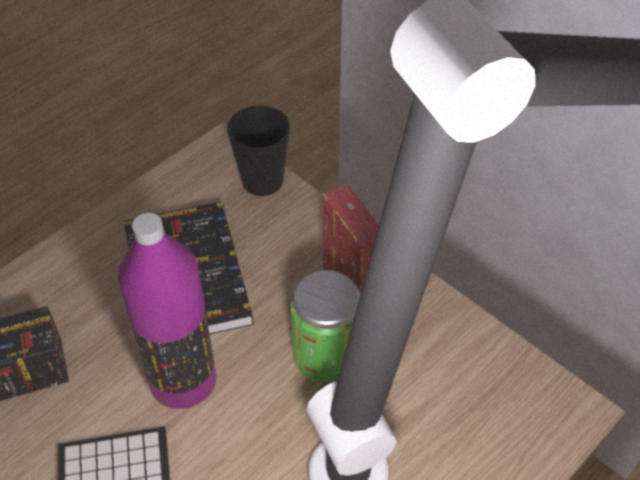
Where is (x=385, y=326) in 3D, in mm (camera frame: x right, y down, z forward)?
(59, 77, 804)

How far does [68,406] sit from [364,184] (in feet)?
2.86

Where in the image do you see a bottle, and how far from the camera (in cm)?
(167, 315), 98.4 cm

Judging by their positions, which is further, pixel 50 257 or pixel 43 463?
pixel 50 257

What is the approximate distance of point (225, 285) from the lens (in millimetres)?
1240

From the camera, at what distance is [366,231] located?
3.637 feet

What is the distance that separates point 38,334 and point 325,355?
359mm

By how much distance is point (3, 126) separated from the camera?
2.41 meters

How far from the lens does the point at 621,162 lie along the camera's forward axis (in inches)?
51.51

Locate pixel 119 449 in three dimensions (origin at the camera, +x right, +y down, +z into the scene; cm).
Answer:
(-24.3, 25.4, 108.8)

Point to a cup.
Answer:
[263,161]

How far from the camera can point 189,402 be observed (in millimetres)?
1133

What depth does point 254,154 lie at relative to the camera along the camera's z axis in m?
1.29

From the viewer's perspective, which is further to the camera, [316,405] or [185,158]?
[185,158]

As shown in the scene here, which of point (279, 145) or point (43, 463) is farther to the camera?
point (279, 145)

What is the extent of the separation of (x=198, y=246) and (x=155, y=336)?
0.944 feet

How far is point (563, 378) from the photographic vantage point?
1170 mm

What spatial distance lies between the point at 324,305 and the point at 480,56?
0.54m

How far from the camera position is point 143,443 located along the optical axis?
109.7cm
